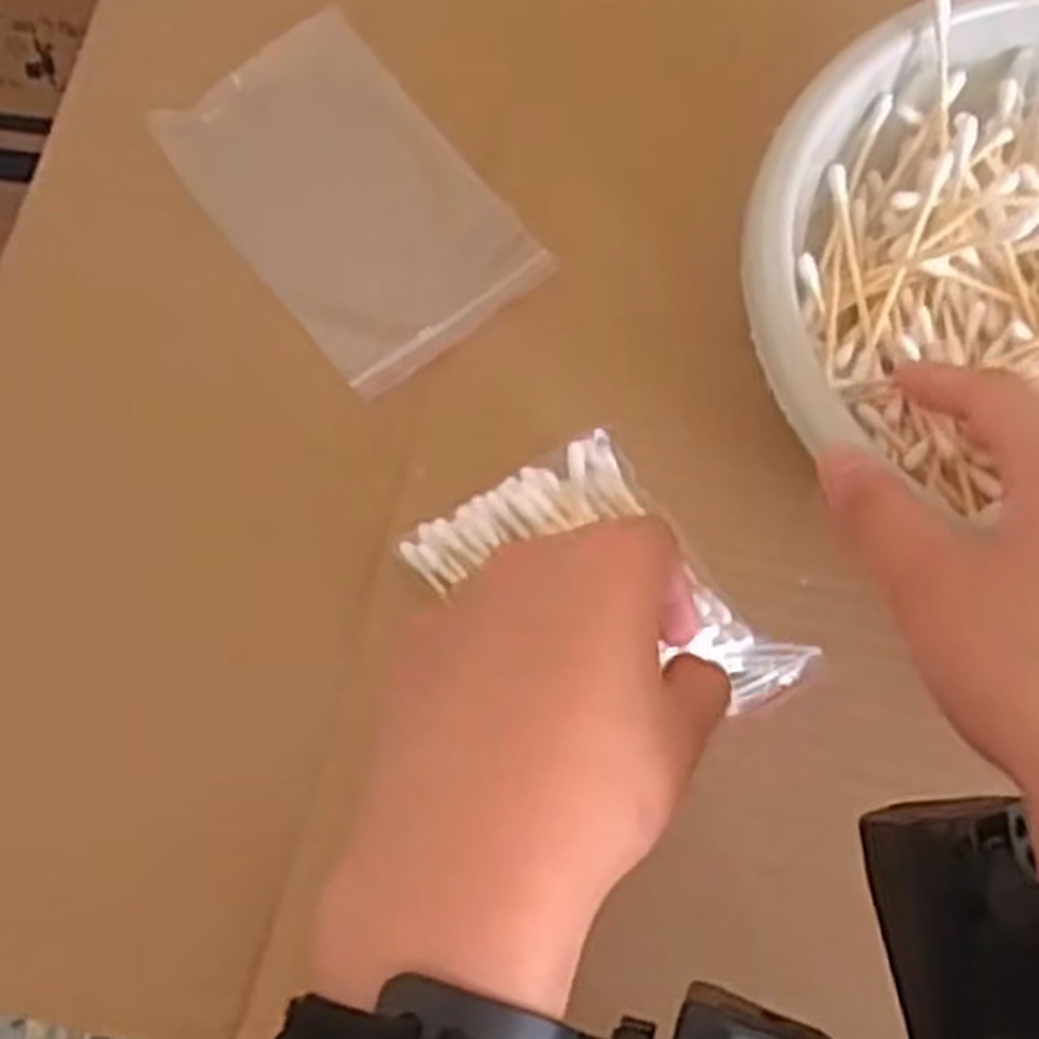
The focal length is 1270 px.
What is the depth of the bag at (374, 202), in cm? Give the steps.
Opposite edges: (238, 66), (465, 336)
Actual span ≈ 11.5 cm
Span in pixels = √((465 − 238)² + (336 − 66)²) = 353 px
Depth = focal length × actual span ÷ span in pixels = 1270 × 11.5 ÷ 353 = 41.4 cm
